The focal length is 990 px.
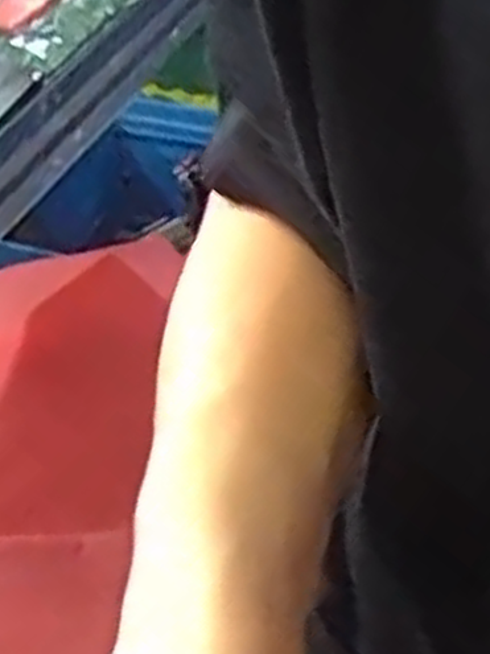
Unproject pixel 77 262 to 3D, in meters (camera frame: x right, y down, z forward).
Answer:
(-0.205, -0.077, 1.246)

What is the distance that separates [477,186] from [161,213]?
3.930 feet

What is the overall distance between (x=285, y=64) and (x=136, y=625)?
0.516 ft

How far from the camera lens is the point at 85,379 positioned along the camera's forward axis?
94.6cm

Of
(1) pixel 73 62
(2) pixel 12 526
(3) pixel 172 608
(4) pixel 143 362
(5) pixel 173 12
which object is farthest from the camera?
(4) pixel 143 362

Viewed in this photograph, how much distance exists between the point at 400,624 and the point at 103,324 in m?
0.700

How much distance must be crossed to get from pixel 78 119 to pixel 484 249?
1.226 ft

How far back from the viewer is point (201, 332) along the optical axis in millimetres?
344

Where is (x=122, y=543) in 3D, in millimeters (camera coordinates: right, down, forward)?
(-109, 194, 879)

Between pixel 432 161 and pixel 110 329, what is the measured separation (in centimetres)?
75.3

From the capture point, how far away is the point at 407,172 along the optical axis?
0.285 metres

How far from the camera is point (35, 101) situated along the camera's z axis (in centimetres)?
56.5

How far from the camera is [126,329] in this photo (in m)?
0.990

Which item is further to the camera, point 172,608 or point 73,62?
point 73,62

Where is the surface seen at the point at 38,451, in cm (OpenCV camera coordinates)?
(-18.6, 11.4, 90.5)

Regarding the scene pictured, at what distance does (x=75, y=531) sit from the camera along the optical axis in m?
0.883

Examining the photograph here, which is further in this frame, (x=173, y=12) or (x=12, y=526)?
(x=12, y=526)

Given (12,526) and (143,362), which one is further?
(143,362)

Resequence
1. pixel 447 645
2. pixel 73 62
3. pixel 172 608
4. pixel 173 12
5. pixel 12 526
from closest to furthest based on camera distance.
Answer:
pixel 172 608, pixel 447 645, pixel 73 62, pixel 173 12, pixel 12 526

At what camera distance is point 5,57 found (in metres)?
0.575

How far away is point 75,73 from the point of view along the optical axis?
0.589m

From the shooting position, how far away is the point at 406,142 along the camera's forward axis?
11.17 inches

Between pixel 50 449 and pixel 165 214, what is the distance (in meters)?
0.636
